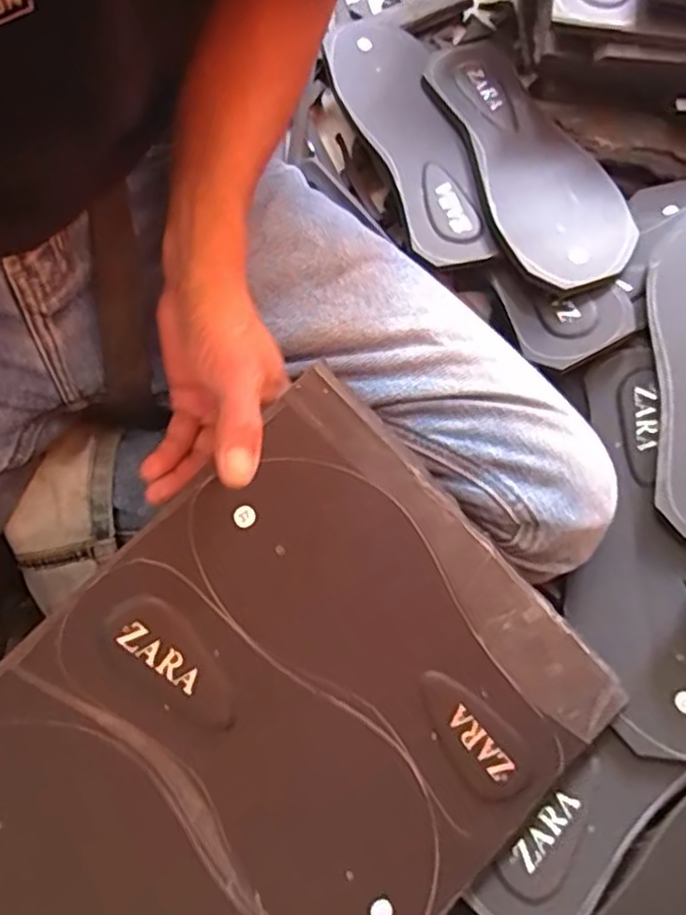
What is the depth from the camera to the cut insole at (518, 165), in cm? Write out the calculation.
Edge pixels: (475, 43), (595, 285)
True size across the line of sight ≈ 21.4 cm
Size in the image = √((595 - 475)² + (285 - 43)²) = 270 px
Focal length ≈ 690 px
Depth = focal length × true size / size in the image = 690 × 21.4 / 270 = 54.7 cm
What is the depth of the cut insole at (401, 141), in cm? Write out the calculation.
Edge pixels: (359, 19), (459, 266)
True size across the line of sight ≈ 21.6 cm
Size in the image = √((459 - 359)² + (266 - 19)²) = 266 px
Depth = focal length × true size / size in the image = 690 × 21.6 / 266 = 56.0 cm
